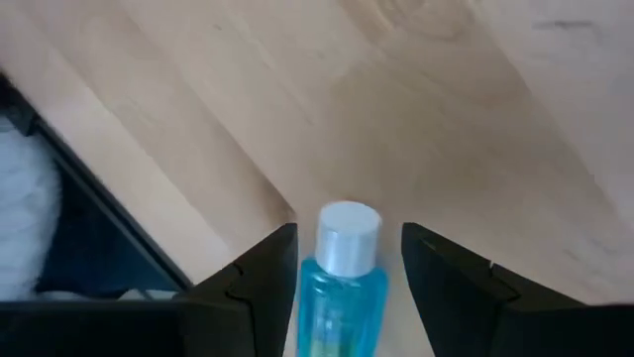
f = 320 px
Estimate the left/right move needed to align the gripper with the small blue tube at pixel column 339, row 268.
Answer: left by 0.003 meters
